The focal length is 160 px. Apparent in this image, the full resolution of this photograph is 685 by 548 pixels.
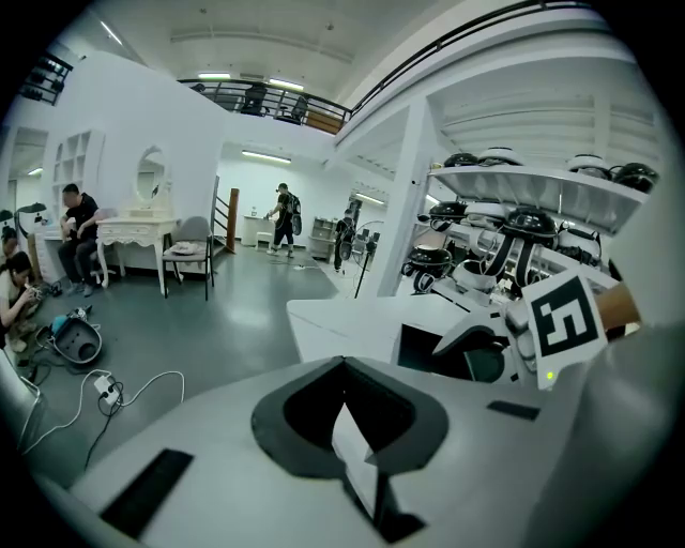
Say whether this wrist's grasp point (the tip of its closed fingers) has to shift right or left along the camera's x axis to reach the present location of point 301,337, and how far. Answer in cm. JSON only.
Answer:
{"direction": "left", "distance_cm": 8.8}

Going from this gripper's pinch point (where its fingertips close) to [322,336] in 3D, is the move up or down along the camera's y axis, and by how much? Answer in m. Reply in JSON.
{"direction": "down", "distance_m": 0.073}

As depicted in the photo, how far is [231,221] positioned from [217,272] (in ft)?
4.41

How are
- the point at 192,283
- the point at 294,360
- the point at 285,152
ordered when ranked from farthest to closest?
1. the point at 285,152
2. the point at 192,283
3. the point at 294,360

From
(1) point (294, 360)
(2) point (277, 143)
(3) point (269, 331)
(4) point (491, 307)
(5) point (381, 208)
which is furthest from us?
(5) point (381, 208)

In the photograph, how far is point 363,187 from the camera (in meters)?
4.70

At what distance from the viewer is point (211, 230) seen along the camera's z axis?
5.457ft

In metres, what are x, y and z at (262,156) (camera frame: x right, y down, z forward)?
(-1.885, -2.845, 3.136)

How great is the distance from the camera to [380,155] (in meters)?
2.87

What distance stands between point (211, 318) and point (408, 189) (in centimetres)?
206.0

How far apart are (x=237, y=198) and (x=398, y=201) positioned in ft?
10.02

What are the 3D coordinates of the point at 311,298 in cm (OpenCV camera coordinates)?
(-40.2, 30.7, 215.7)

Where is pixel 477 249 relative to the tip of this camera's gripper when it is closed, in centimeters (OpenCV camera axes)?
(73.8, -19.4, 62.0)

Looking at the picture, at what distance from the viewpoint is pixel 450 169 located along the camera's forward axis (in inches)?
36.62

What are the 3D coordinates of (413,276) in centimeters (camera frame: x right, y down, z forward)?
(57.3, 0.9, 122.6)

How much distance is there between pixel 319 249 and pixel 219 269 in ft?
10.24

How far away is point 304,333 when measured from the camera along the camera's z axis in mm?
317

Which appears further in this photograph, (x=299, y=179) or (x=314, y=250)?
(x=314, y=250)

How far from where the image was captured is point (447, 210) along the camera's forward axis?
1.09 m

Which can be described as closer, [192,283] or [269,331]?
[269,331]

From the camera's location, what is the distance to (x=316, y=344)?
29.6cm

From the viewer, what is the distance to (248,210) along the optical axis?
3779mm

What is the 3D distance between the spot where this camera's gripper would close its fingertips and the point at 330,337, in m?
0.23

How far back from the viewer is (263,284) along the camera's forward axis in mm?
2146

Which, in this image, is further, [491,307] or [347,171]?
[347,171]

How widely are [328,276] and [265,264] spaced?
1208mm

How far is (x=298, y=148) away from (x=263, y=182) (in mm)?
1375
